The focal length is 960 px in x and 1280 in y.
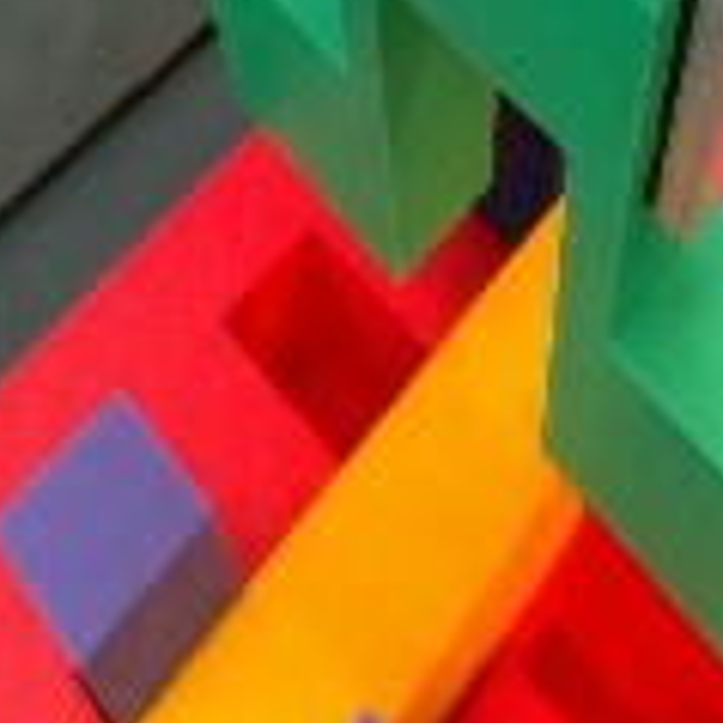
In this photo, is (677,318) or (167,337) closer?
(677,318)

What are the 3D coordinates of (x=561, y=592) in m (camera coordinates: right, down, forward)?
(0.054, 0.046, 0.256)

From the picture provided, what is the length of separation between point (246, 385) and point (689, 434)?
13.8 centimetres

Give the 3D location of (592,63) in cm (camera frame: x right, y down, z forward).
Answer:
(3.0, -2.9, 11.8)

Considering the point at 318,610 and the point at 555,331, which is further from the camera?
the point at 318,610

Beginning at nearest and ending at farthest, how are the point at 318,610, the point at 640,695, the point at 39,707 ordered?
1. the point at 318,610
2. the point at 39,707
3. the point at 640,695

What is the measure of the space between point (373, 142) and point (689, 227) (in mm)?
74

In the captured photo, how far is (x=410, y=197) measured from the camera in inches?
7.65

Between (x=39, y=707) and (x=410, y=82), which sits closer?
(x=410, y=82)

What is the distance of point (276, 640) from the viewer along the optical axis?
0.660 ft

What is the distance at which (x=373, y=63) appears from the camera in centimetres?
16.8

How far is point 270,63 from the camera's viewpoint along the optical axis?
20.5 cm

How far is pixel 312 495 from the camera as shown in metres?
0.24

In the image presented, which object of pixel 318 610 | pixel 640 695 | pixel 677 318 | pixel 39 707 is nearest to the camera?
pixel 677 318

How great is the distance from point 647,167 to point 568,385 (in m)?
0.05

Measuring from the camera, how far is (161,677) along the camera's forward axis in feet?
0.65

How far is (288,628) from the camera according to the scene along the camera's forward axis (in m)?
0.20

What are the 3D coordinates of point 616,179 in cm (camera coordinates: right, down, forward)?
(3.5, -1.9, 12.6)

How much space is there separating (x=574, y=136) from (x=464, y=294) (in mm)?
132

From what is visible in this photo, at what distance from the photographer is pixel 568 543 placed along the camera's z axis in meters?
0.24

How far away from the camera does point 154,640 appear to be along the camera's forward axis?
0.19 meters

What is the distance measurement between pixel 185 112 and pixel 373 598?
0.22 m

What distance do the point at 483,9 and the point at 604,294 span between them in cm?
3.8
